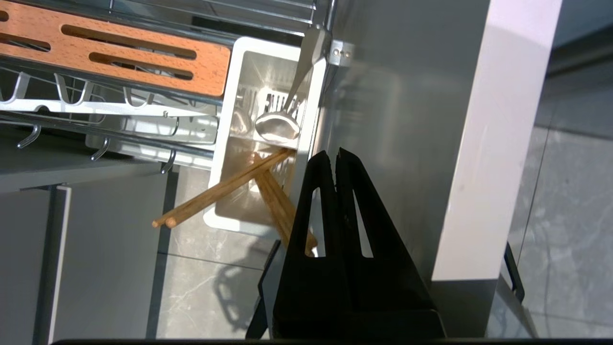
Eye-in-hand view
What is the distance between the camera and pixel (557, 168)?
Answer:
87.8 cm
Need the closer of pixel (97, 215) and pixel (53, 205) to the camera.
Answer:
Pixel (53, 205)
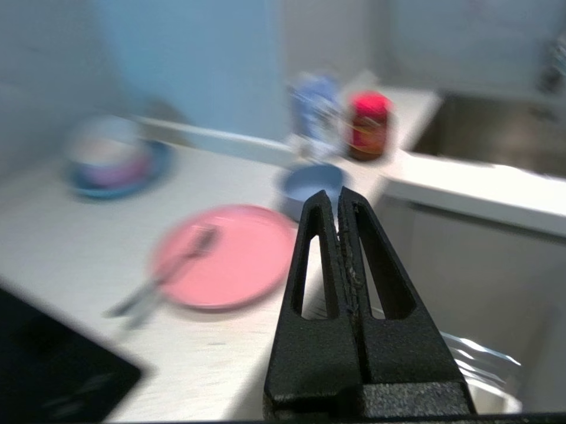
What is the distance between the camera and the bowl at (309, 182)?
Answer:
66.3 cm
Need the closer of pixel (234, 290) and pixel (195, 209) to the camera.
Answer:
Pixel (234, 290)
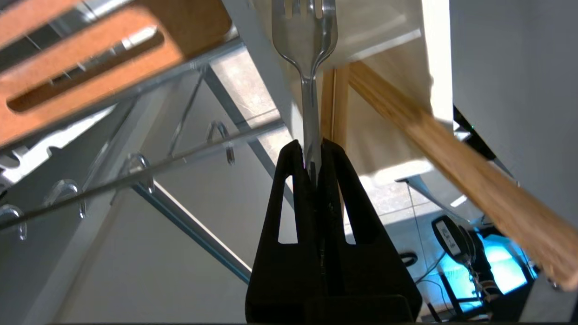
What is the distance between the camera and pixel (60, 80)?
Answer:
15.7 cm
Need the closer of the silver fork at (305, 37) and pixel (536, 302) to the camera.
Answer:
The silver fork at (305, 37)
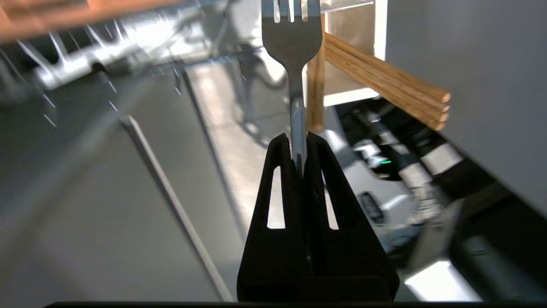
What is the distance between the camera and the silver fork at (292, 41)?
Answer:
12.4 cm
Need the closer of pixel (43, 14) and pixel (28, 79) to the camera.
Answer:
Pixel (43, 14)
